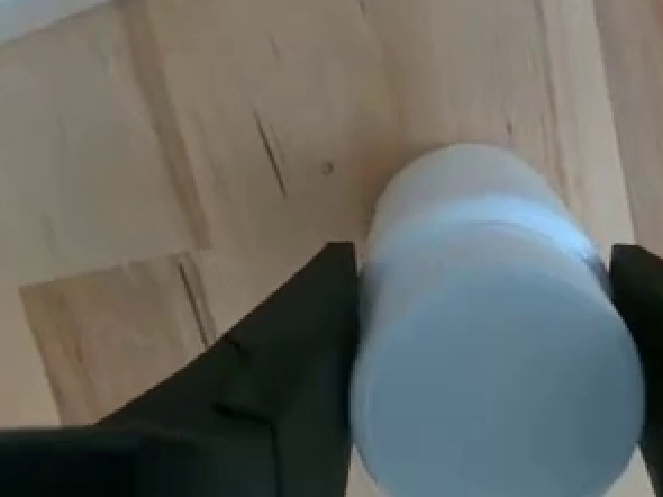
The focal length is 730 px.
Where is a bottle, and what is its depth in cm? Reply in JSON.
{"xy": [497, 329], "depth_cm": 8.1}
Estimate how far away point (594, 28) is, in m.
0.145
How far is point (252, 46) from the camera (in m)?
0.146
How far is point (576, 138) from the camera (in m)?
0.149
